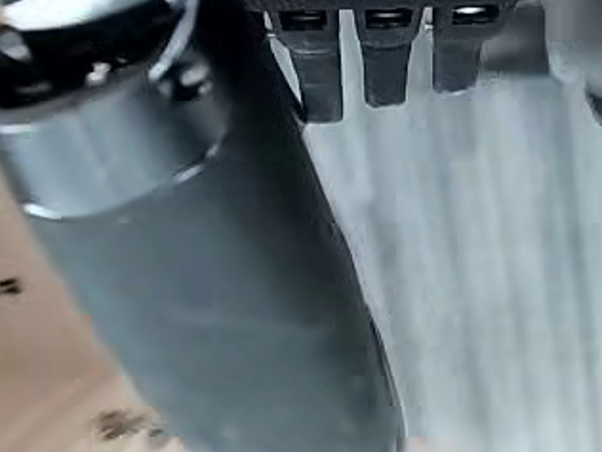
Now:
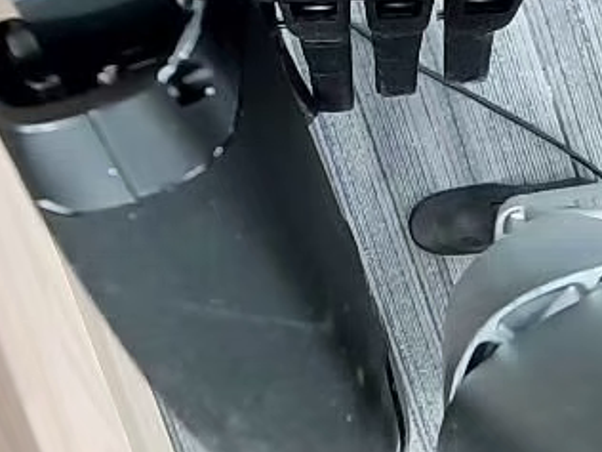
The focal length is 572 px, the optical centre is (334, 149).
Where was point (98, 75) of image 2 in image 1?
on the gripper
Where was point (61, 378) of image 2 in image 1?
hidden
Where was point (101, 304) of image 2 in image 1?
on the gripper
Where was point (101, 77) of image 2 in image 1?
on the gripper
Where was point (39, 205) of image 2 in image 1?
on the gripper
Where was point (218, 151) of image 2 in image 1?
on the gripper
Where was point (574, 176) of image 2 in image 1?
out of view
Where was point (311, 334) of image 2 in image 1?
on the gripper
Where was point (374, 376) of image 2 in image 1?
on the gripper
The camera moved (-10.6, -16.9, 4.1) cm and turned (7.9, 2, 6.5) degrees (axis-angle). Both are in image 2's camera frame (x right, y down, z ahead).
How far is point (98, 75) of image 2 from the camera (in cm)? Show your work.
Same point in image 1: it moves with the camera, so can't triangulate
Depth by eye ≈ 6.3 cm
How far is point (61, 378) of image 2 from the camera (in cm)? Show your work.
Same point in image 1: hidden, so can't triangulate
Depth by eye ≈ 56.8 cm
